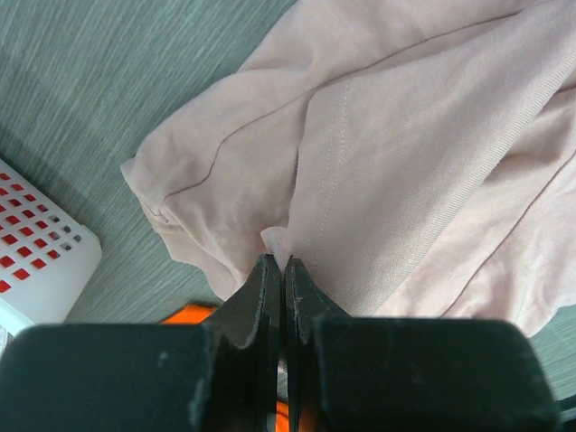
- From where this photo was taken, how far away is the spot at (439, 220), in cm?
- Roughly 15.3 centimetres.
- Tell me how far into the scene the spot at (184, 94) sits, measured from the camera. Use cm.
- Depth: 21.4 centimetres.
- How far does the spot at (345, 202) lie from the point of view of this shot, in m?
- 0.172 metres or so.
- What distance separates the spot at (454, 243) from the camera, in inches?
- Roughly 8.5 inches.
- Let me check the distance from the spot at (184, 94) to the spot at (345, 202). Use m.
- That's roughly 0.120 metres.
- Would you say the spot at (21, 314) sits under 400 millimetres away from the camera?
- Yes
